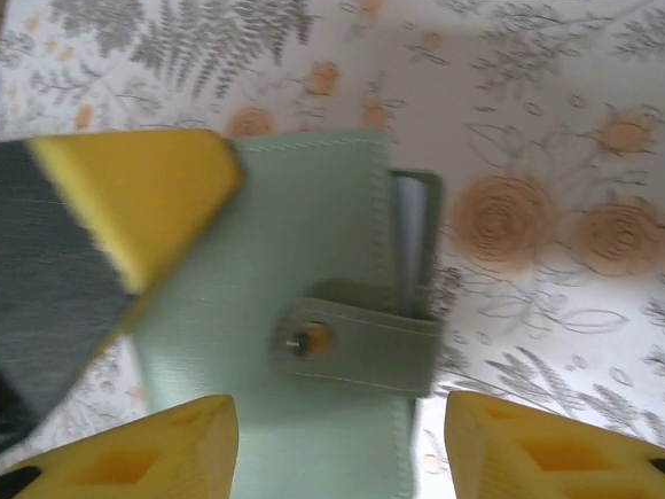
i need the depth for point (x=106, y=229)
Roughly 3.4 inches from the viewpoint.
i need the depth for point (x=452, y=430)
Roughly 3.5 inches from the viewpoint.
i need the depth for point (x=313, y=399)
Roughly 4.6 inches from the viewpoint.
